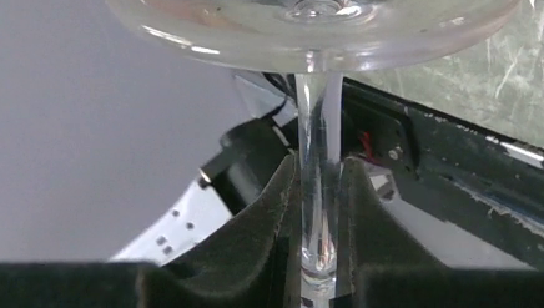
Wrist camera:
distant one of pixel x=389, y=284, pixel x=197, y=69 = Pixel x=197, y=69
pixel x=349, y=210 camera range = 0.099 meters
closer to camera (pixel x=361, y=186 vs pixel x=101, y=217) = Pixel x=361, y=186
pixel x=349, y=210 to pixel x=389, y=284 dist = 0.067 meters
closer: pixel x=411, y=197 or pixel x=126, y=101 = Pixel x=411, y=197
